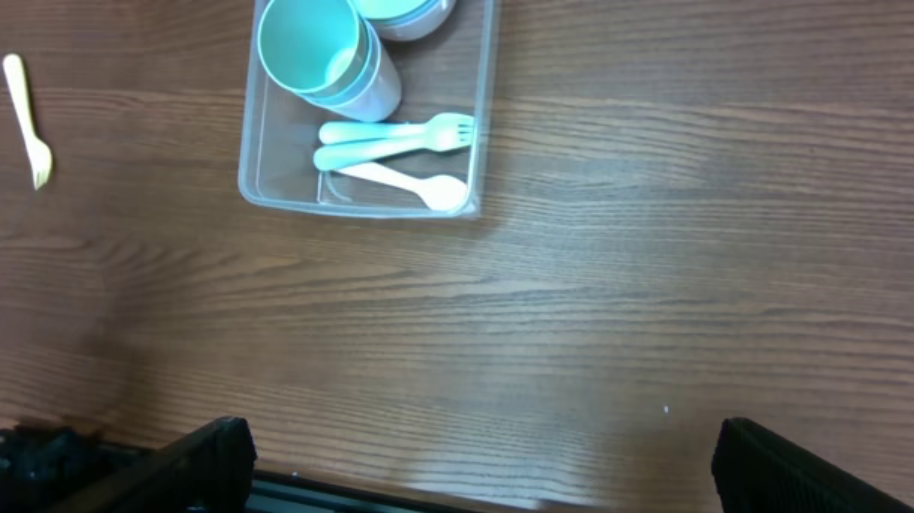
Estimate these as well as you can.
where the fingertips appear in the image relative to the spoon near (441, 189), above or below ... below
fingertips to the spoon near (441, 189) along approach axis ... 35 cm
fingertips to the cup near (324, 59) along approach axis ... 35 cm
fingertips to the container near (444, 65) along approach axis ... 41 cm
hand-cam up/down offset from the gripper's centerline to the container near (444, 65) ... 6 cm up
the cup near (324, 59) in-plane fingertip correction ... 12 cm to the left, then 6 cm up
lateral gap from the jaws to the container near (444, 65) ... 3 cm to the left
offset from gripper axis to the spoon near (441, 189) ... 3 cm to the left, then 4 cm down
